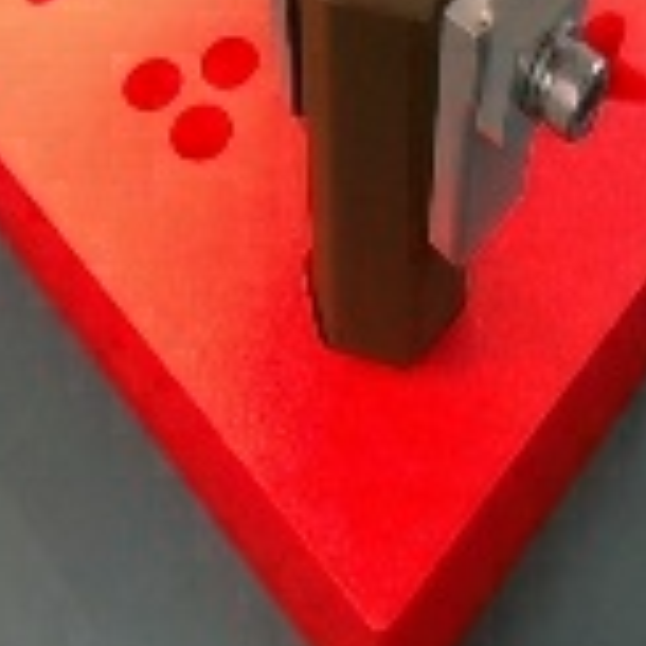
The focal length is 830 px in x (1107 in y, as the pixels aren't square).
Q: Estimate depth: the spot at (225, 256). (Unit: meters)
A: 0.188
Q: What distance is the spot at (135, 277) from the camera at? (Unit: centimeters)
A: 18.8
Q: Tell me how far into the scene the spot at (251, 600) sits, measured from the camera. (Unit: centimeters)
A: 20.1
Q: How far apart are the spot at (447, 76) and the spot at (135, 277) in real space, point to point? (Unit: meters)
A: 0.090
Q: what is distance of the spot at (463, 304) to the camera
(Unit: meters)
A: 0.176
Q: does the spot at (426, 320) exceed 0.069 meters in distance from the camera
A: Yes
